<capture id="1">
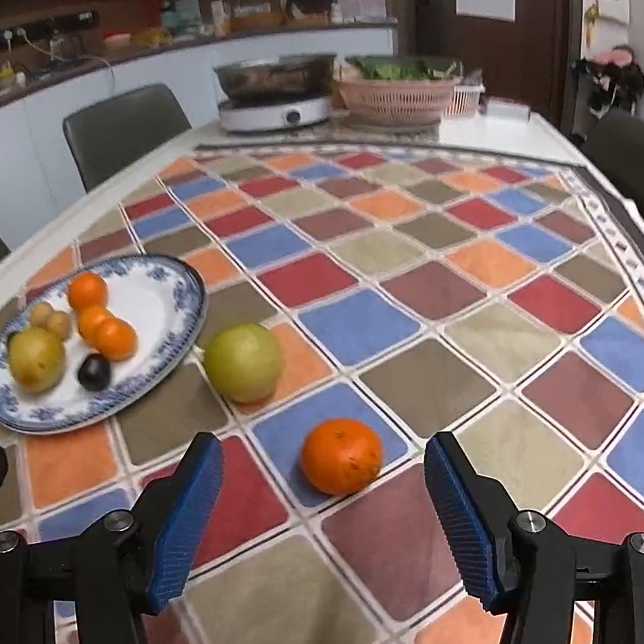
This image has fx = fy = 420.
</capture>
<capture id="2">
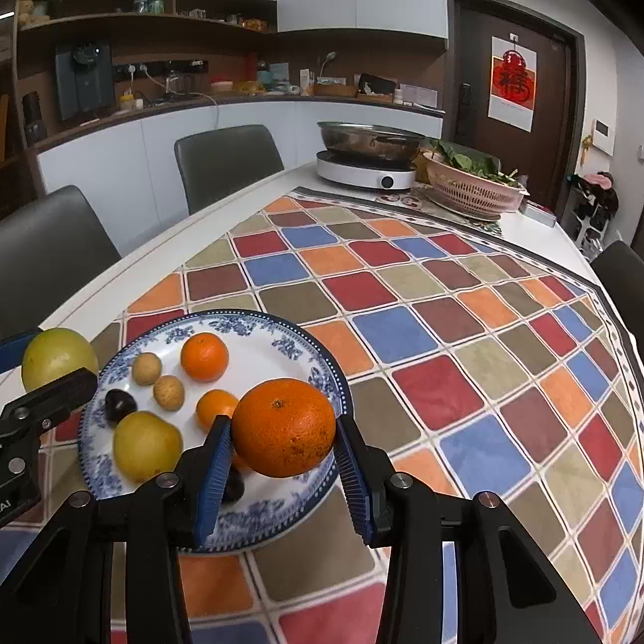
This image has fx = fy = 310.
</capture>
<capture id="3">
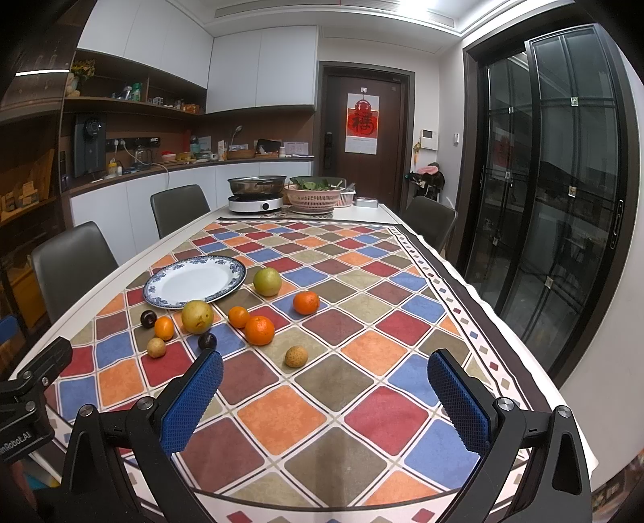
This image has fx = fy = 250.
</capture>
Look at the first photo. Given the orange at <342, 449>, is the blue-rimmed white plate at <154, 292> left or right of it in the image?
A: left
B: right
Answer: A
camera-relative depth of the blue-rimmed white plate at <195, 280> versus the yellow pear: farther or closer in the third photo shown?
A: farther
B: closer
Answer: A
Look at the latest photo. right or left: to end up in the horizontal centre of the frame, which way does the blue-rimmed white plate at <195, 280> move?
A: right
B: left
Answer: A
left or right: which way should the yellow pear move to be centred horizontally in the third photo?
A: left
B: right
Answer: B
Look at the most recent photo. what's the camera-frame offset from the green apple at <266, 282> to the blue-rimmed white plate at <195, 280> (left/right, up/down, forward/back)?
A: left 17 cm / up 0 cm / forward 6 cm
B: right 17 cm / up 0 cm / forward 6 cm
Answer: A
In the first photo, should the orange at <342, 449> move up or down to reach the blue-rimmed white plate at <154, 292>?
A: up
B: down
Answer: A
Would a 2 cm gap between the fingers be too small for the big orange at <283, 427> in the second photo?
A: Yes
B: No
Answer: A
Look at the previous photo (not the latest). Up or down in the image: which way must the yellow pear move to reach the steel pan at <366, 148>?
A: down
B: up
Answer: B
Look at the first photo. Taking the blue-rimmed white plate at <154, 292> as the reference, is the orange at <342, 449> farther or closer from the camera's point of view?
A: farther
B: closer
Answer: B
